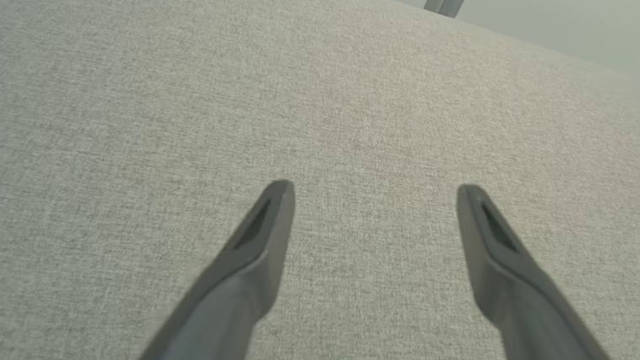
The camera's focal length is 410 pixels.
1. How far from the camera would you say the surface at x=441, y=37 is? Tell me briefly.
The camera is separated from the surface at x=441, y=37 by 13.8 in.
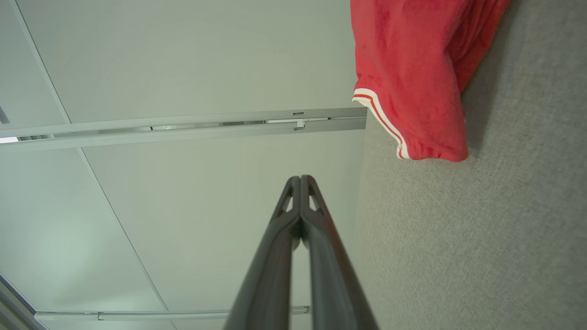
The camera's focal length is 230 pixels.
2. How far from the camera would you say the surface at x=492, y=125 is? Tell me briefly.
The camera is separated from the surface at x=492, y=125 by 4.9 in.
